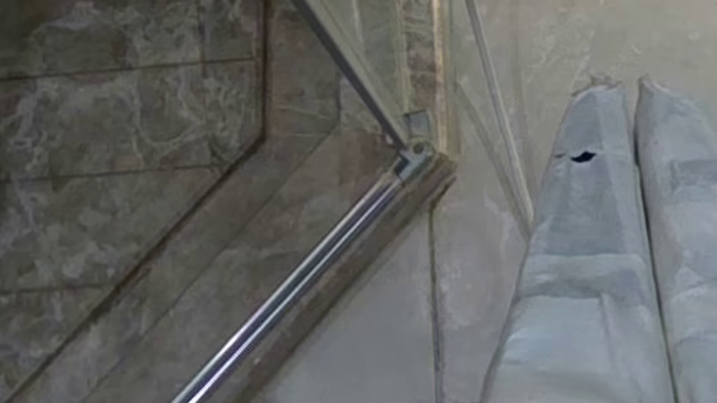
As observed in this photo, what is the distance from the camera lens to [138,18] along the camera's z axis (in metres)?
0.662

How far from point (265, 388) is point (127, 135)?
7.56 inches

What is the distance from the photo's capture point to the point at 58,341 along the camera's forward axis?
0.606 m

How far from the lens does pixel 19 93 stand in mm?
658

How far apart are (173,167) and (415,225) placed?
16.4 cm

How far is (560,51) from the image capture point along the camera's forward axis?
630 millimetres

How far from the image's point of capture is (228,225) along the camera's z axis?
0.610 metres

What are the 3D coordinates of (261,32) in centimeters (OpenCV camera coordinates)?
(-6.9, -12.0, 64.9)

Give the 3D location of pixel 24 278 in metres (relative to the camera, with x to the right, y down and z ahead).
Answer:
(-0.208, 0.046, 0.621)

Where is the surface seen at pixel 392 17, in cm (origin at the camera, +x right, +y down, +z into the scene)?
(2.1, -12.7, 61.4)

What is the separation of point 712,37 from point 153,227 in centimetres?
40.5

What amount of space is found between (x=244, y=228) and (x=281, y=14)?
0.515 ft

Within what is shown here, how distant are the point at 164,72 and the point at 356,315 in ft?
0.699

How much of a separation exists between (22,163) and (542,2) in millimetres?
369

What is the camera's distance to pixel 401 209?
23.55 inches

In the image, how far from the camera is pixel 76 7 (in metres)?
0.670

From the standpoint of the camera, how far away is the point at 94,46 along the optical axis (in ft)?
2.166

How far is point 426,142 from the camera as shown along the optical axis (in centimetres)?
58.8
